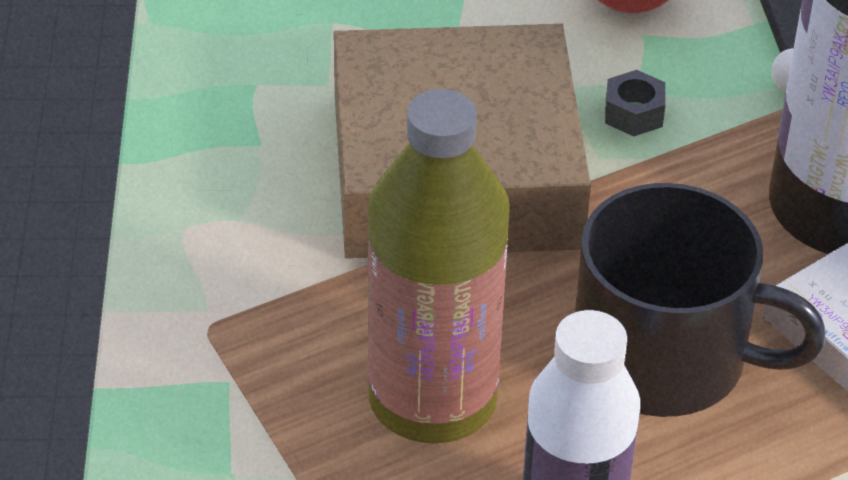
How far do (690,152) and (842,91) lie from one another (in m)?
0.143

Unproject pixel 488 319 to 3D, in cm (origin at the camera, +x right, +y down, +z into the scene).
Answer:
(3.0, 3.7, 103.5)

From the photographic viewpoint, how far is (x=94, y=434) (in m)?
1.084

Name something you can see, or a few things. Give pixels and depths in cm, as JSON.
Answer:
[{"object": "bottle", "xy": [583, 405], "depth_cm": 95.6}, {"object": "mug", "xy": [685, 269], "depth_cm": 114.0}]

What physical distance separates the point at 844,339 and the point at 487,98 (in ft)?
0.745

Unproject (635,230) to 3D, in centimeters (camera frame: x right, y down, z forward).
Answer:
(10.5, -0.5, 112.1)

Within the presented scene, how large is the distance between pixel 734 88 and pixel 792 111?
0.413ft

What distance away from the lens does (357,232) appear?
1.154 m

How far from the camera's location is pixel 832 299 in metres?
1.124

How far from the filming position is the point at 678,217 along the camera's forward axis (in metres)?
1.116

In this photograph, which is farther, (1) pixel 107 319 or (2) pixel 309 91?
(2) pixel 309 91

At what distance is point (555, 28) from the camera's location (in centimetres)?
122.5

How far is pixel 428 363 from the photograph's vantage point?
3.416ft

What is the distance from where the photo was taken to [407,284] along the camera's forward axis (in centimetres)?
100.7

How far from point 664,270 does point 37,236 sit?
4.512 ft

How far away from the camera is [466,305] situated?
3.336 ft

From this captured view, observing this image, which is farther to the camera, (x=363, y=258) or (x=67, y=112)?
(x=67, y=112)

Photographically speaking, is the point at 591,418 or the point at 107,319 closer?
the point at 591,418
